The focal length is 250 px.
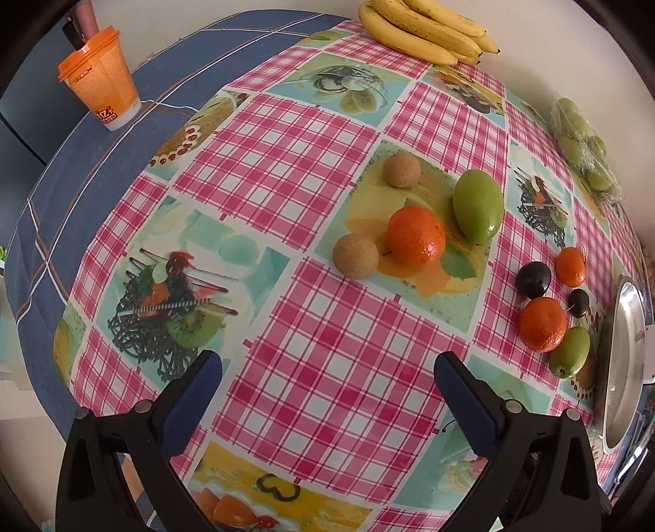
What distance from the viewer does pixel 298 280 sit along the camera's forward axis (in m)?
0.147

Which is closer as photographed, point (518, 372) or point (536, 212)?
point (518, 372)

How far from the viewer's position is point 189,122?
17.7 centimetres

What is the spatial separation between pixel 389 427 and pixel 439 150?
0.713 ft

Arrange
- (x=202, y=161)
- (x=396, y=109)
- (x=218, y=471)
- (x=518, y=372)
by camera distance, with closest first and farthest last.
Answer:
(x=218, y=471) < (x=518, y=372) < (x=202, y=161) < (x=396, y=109)

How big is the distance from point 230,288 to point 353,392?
0.094 metres

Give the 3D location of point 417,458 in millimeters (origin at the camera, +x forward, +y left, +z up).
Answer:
(123, -58, -112)

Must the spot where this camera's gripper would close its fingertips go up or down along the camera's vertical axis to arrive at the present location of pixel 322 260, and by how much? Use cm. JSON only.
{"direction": "up", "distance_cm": 4.8}

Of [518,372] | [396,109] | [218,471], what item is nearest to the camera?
[218,471]

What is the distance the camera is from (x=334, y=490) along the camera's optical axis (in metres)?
0.116

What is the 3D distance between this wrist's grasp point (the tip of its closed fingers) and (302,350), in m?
0.015

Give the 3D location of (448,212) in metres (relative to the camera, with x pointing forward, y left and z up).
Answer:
(0.167, -0.091, 0.051)

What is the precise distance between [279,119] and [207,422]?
231 millimetres

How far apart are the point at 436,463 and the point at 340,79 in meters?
0.345

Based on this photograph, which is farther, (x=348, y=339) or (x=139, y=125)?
(x=139, y=125)

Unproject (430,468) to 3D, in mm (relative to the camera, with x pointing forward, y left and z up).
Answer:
(121, -69, -123)

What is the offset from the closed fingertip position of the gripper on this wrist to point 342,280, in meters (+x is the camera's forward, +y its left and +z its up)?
(0.019, -0.009, 0.035)

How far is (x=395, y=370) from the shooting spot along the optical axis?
13.8 cm

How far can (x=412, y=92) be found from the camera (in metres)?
0.201

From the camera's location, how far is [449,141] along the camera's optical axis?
0.187m

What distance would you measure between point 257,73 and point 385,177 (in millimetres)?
199

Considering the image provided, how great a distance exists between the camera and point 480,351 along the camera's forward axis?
0.143m

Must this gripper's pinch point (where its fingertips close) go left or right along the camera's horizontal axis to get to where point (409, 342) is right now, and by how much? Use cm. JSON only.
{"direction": "right", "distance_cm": 5.0}

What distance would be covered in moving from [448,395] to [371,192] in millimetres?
136

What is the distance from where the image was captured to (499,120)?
0.679ft

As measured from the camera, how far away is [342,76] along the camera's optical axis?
0.201 meters

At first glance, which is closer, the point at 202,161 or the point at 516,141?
the point at 202,161
